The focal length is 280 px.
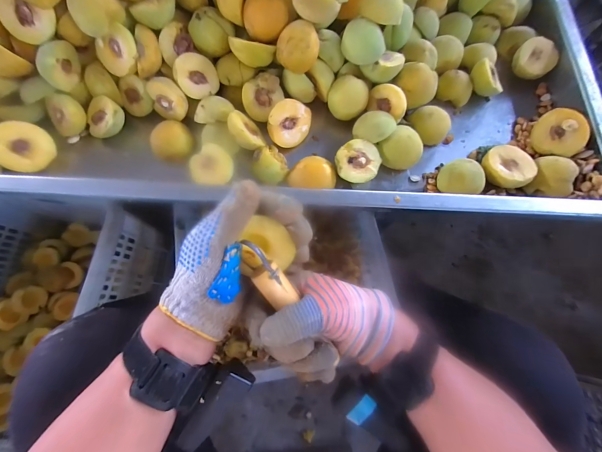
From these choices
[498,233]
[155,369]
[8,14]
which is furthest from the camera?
[498,233]

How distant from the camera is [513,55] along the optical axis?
17.85 inches

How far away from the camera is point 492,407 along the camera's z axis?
0.762 feet

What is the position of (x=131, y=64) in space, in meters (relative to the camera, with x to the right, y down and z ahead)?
(-0.223, -0.214, 0.366)

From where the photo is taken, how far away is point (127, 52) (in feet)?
1.18

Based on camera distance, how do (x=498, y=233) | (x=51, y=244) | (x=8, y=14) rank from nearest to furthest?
(x=8, y=14), (x=51, y=244), (x=498, y=233)

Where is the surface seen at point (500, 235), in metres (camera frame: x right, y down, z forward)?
(0.549, 0.026, 0.787)

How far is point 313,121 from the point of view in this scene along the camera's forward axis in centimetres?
45.9

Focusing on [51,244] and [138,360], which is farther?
[51,244]

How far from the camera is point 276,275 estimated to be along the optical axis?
0.753ft

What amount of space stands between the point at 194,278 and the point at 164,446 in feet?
0.49

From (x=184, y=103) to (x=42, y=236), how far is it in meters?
0.64

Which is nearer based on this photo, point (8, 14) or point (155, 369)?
point (155, 369)

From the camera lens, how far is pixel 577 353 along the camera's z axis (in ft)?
2.29

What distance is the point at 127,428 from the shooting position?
0.677ft

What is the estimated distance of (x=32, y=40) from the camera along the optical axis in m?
0.35

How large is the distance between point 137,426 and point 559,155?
553 millimetres

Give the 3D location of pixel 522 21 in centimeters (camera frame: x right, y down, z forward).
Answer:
(38.8, -35.9, 49.2)

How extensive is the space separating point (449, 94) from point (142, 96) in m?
0.46

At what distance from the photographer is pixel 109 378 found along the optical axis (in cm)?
21.7

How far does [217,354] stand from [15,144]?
0.44 m

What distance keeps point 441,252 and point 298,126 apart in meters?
0.56

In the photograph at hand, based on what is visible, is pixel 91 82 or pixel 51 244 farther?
pixel 51 244
